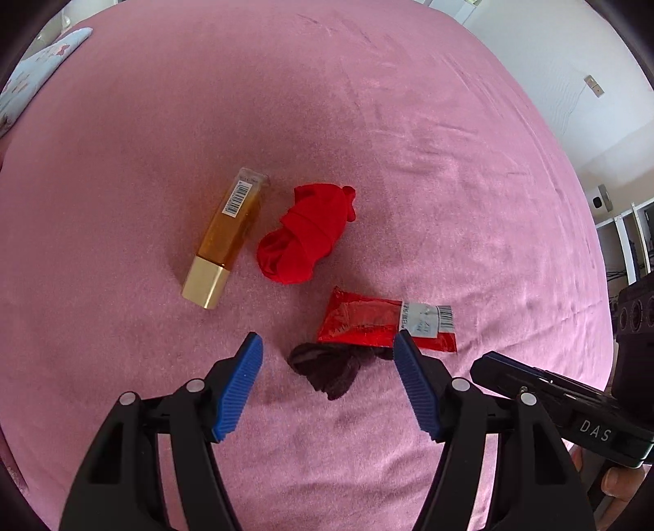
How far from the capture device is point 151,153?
195 millimetres

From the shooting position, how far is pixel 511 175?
0.32 m

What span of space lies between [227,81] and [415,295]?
342 millimetres

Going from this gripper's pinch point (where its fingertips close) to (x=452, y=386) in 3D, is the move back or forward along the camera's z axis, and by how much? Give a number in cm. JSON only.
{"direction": "back", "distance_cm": 5.8}

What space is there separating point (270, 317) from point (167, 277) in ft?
0.32

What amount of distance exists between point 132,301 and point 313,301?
0.16m

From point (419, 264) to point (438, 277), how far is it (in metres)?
0.03

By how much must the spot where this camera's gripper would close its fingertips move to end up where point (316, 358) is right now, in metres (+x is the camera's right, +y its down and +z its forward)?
(-0.008, 0.032, 0.057)

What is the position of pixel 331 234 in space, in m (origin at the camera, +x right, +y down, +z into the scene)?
(0.002, -0.030, 0.190)

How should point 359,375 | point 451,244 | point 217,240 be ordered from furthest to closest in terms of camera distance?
1. point 451,244
2. point 359,375
3. point 217,240

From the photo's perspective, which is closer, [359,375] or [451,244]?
[359,375]

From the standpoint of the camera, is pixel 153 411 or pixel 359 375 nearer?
pixel 153 411

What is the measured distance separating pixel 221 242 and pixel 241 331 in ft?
0.24

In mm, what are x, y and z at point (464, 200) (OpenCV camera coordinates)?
(171, -91, 273)

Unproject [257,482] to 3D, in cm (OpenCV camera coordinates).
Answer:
(-6.4, 18.9, 16.1)

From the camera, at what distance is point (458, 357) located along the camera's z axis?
0.738 feet

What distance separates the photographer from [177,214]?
19.5 cm

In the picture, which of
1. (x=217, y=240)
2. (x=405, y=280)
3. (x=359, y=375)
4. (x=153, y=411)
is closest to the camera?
(x=153, y=411)

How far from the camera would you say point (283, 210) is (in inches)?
8.60

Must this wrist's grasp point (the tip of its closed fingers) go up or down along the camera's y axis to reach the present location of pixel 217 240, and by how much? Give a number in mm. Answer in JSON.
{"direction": "up", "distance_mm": 60}

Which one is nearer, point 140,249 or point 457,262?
point 140,249

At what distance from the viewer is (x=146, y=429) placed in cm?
5.5

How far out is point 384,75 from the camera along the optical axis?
0.993 ft

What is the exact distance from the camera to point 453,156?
0.29 meters

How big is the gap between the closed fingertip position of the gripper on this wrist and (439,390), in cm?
6.9

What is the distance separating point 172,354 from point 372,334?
0.536 feet

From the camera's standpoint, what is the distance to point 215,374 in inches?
3.26
